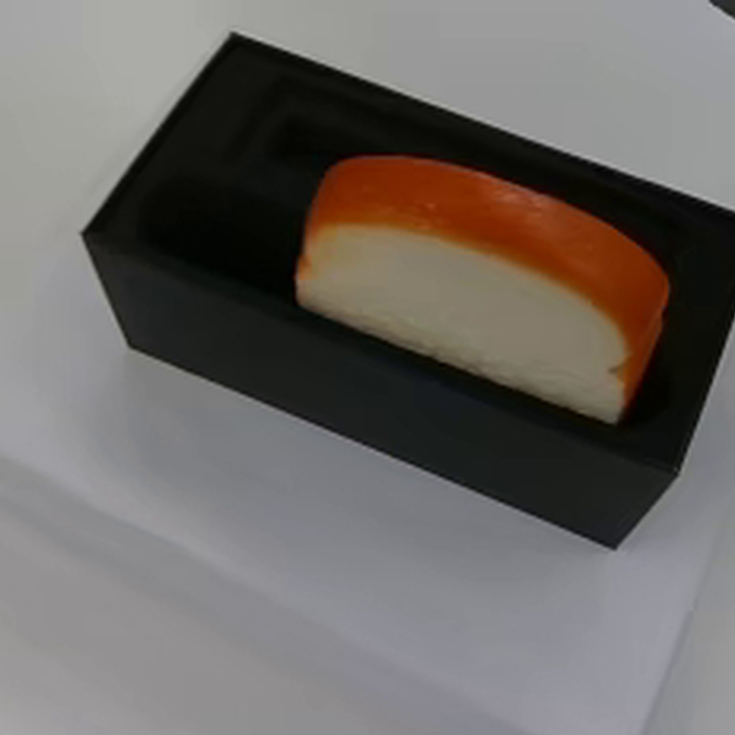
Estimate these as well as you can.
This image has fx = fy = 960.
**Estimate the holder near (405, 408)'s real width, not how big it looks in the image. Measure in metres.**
Roughly 0.114 m.

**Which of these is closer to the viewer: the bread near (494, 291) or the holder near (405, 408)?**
I'd say the bread.

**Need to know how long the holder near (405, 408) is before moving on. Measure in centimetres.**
18.9 cm or so.

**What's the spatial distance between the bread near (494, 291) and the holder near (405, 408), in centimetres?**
That's roughly 7.2 cm.

